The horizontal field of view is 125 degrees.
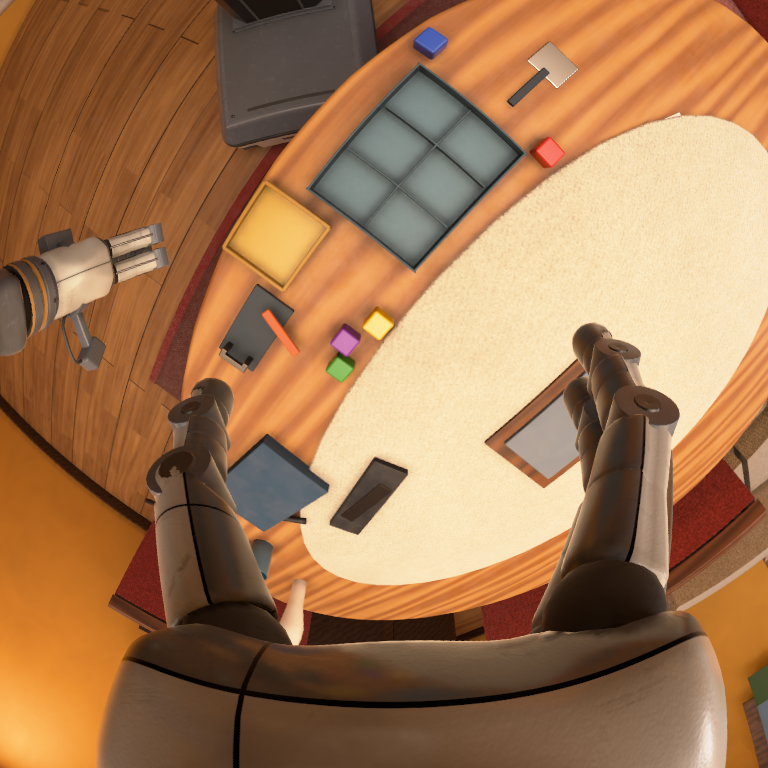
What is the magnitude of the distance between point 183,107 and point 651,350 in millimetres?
1578

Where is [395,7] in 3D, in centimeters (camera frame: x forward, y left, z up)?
(68.7, -3.8, 125.9)

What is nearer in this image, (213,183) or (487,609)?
(213,183)

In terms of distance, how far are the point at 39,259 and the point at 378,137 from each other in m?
0.39

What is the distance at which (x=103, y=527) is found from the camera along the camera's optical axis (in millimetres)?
1764

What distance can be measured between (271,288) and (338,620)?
6.735 feet

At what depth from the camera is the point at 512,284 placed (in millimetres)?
460

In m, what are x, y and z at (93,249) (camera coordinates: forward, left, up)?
(0.193, 0.226, 0.105)

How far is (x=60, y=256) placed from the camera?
0.565 feet

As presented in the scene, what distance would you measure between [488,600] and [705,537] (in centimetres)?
71.4

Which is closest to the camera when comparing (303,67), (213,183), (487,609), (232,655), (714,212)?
(232,655)

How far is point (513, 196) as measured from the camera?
406 millimetres

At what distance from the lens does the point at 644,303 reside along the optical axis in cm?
45.8

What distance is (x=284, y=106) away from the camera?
69.8cm

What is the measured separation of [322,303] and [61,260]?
35.5cm

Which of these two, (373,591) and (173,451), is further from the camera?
(373,591)

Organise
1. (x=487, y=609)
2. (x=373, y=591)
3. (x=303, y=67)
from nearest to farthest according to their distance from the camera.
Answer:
(x=303, y=67) → (x=373, y=591) → (x=487, y=609)

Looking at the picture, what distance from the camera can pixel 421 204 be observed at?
40.0 cm

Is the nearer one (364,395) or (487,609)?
(364,395)

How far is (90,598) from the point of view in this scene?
136.4cm

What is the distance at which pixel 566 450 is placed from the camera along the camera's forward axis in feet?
1.94

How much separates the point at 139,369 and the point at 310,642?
1.70 metres

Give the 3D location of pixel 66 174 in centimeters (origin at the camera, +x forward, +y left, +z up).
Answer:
(91.2, 143.1, 94.4)
